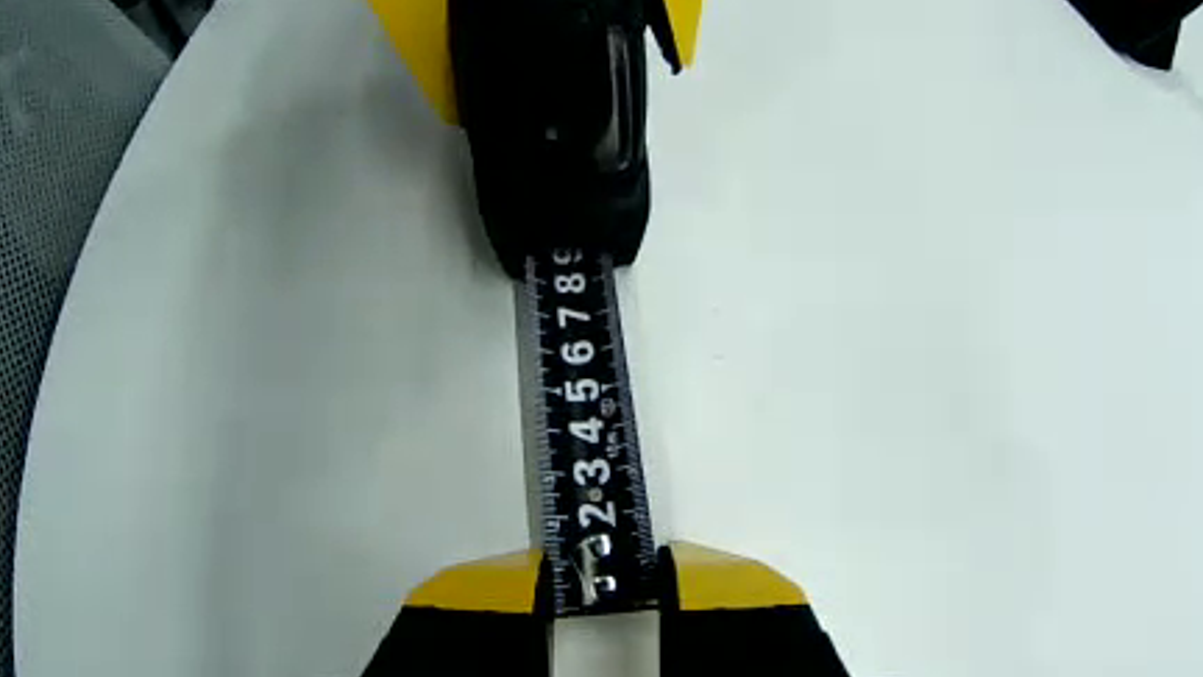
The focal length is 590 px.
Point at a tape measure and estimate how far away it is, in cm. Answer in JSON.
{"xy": [588, 494], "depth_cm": 12.4}
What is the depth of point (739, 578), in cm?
8.9
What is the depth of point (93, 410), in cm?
14.4
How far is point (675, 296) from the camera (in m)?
0.165
